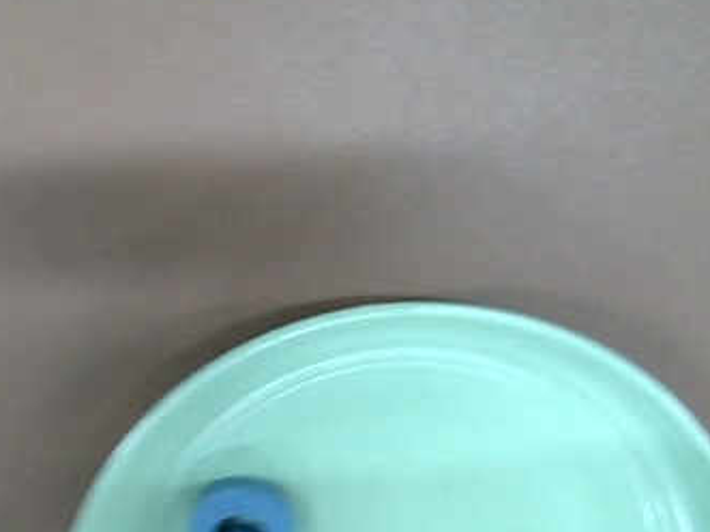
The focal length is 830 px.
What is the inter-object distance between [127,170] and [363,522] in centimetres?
12.1

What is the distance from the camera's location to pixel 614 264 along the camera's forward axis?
0.774ft

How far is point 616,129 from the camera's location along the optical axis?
23.1 cm

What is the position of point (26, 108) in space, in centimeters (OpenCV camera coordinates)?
(-8.8, -4.2, 22.3)

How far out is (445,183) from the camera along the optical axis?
0.757 feet

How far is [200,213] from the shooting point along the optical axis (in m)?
0.229

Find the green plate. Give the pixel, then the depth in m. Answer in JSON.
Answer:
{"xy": [666, 473], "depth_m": 0.235}

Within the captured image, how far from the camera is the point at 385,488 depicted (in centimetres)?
23.9

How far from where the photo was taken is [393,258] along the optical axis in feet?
0.765

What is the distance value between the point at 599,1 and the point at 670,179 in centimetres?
5.0

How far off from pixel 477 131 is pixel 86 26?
0.348ft

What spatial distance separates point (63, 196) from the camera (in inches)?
8.90

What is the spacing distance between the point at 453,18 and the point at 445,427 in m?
0.110

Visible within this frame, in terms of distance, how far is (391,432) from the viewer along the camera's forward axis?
0.236m

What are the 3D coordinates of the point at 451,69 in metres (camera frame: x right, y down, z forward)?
(0.025, -0.051, 0.227)
